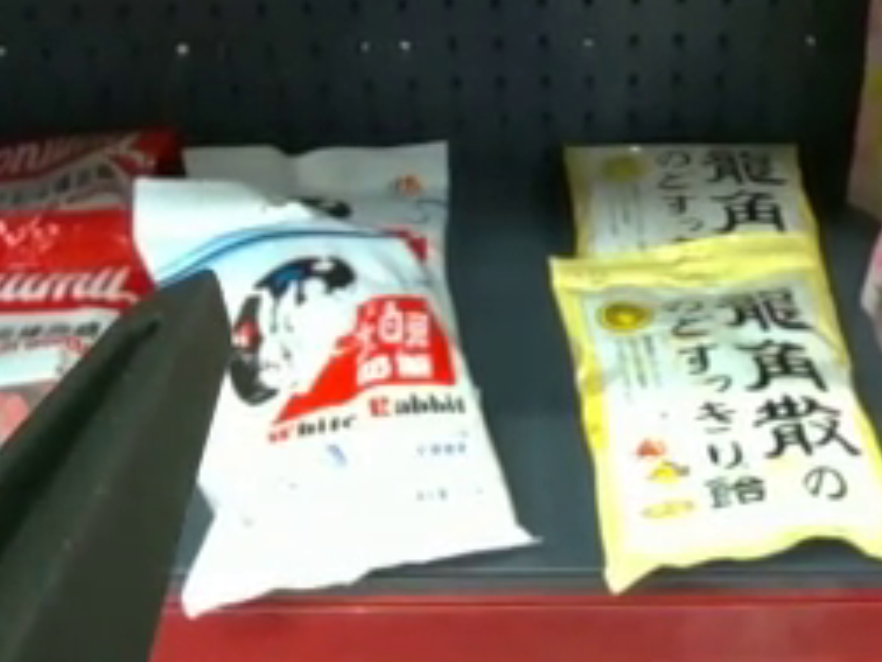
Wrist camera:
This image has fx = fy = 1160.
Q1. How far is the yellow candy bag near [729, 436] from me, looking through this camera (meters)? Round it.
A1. 0.47

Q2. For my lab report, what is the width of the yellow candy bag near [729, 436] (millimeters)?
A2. 115

